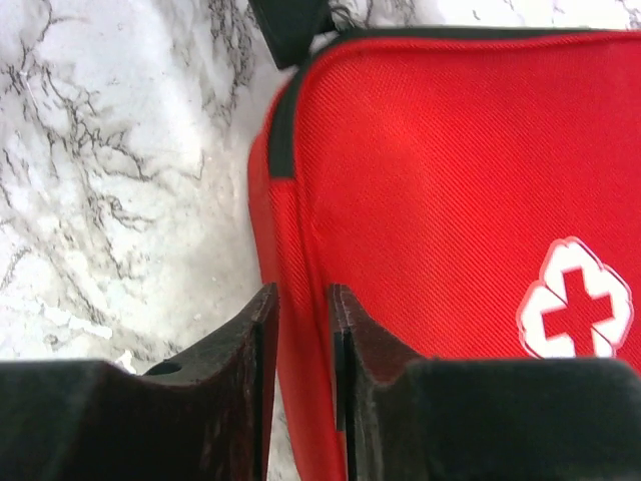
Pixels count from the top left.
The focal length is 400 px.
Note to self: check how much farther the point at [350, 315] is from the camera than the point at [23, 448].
78 millimeters
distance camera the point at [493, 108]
186 millimeters
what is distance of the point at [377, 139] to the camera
164 millimeters
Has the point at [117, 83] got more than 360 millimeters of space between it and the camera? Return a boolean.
false
